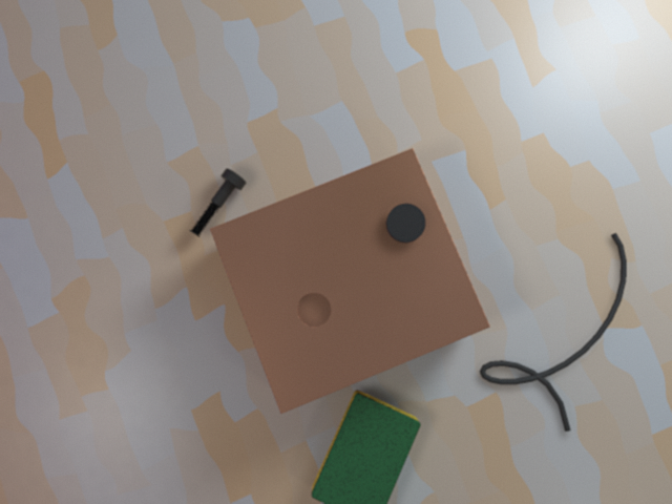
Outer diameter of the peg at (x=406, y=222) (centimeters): 3
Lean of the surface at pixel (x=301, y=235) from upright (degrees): 90
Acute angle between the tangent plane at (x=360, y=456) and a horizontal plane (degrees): 0
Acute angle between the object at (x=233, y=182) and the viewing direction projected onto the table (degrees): 35
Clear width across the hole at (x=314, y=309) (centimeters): 3
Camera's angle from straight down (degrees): 6
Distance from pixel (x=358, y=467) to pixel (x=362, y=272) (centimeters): 16
